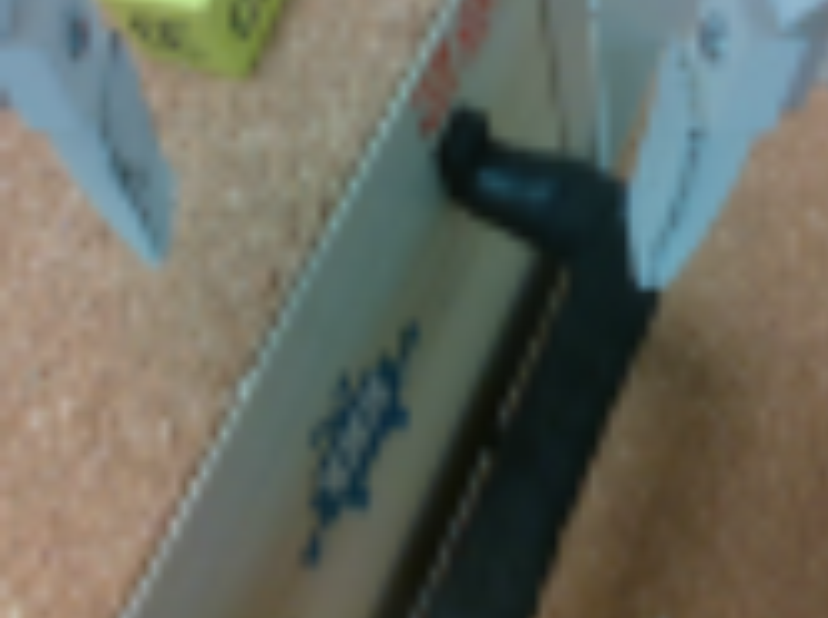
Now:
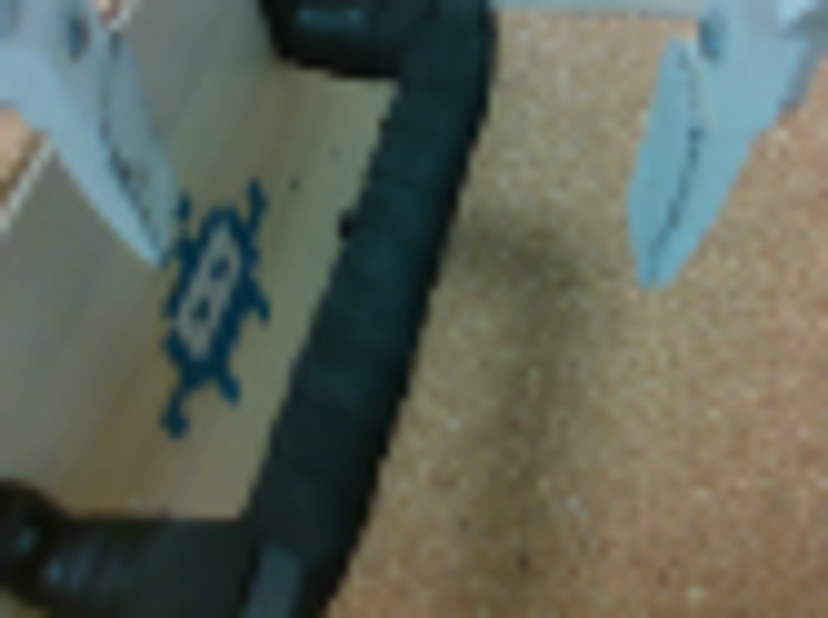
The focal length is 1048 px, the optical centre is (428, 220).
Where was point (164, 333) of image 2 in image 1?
[311, 493]
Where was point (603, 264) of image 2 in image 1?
[741, 377]
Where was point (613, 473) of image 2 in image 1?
[709, 604]
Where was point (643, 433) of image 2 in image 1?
[746, 571]
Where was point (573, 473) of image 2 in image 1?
[670, 594]
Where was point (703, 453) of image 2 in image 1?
[801, 607]
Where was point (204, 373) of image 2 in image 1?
[342, 501]
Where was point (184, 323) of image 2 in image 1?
[330, 473]
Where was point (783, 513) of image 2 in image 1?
out of view
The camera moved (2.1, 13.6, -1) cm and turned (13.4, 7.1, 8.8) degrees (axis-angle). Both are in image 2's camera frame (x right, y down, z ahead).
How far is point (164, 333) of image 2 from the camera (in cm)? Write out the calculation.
In image 1: (311, 493)
Lens distortion: small
Without the rotation = (311, 493) rotated by (-13.4, -7.1, -8.8) degrees = (228, 814)
Parallax in y = 814 - 333 = 481 px
Pixels from centre = 814 - 220 = 594 px
Depth = (focal length · move down - pixels from centre · move ahead) / parallax = (1048 · 13.6 - 594 · (-1)) / 481 = (14252.8 - (-594)) / 481 = 14846.8 / 481 = 30.9 cm
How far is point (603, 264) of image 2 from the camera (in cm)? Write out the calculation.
In image 1: (741, 377)
Lens distortion: small
Without the rotation = (741, 377) rotated by (-13.4, -7.1, -8.8) degrees = (658, 589)
Parallax in y = 589 - 264 = 325 px
Pixels from centre = 589 - 220 = 369 px
Depth = (focal length · move down - pixels from centre · move ahead) / parallax = (1048 · 13.6 - 369 · (-1)) / 325 = (14252.8 - (-369)) / 325 = 14621.8 / 325 = 45.0 cm
